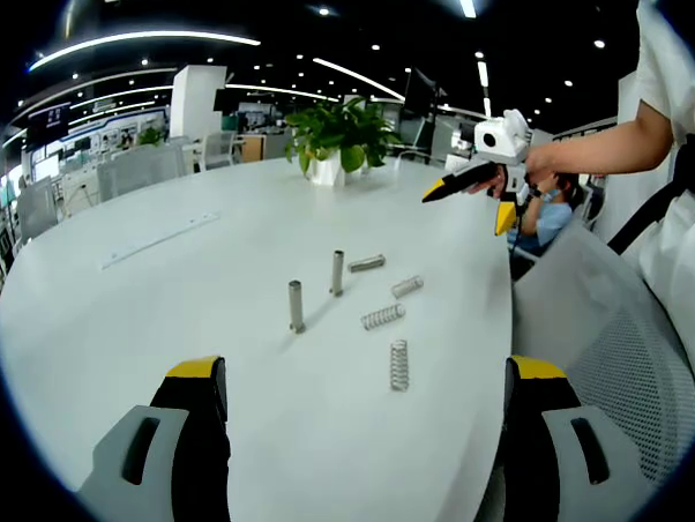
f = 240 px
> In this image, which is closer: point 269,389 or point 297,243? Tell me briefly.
point 269,389
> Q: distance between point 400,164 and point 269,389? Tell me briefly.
Straight line: 1.551 meters.
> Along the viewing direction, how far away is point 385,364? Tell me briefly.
Somewhere near 0.221 meters.
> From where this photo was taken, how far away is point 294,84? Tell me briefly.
It's roughly 5.220 meters from the lens.
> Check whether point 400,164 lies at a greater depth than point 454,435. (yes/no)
Yes
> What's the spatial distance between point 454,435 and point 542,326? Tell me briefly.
Roughly 0.205 meters in a straight line.
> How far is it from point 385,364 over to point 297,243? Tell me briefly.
approx 0.263 meters
